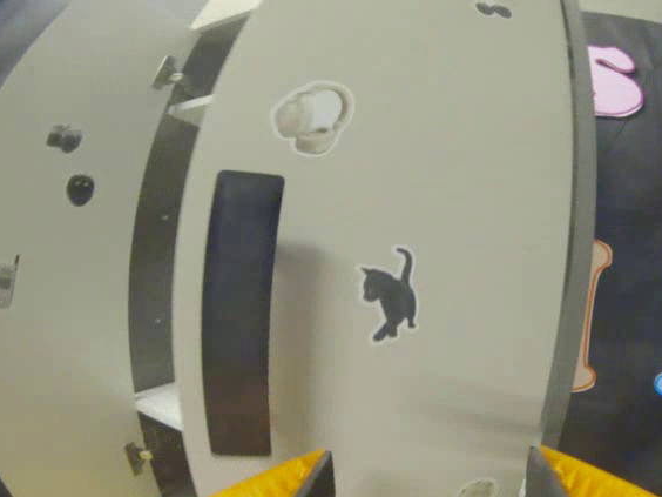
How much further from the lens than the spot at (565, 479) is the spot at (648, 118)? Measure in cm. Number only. 13.8
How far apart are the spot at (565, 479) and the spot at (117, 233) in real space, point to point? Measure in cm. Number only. 24.2
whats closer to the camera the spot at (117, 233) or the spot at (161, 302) spot at (117, 233)
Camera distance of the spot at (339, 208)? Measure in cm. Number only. 10.6
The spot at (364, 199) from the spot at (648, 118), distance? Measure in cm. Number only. 29.5
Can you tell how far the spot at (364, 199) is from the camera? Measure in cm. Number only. 10.6
